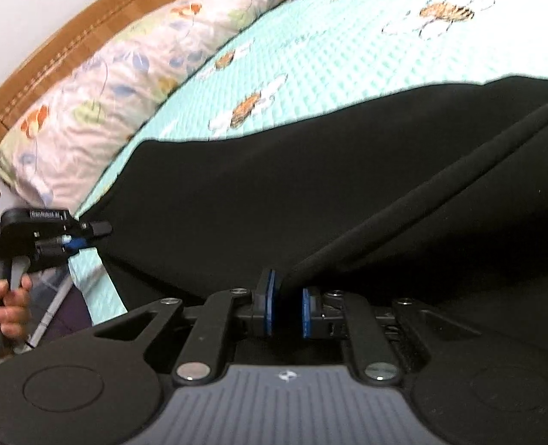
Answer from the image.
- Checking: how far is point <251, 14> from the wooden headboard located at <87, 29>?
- 0.728 m
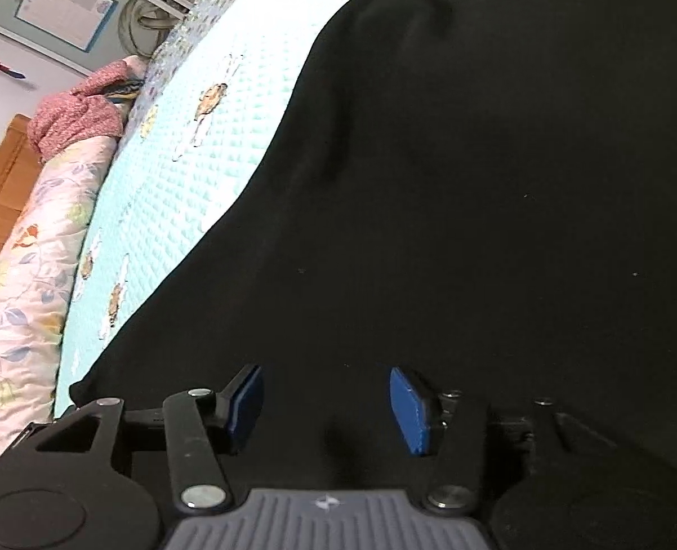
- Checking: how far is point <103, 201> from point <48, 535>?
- 1.122 m
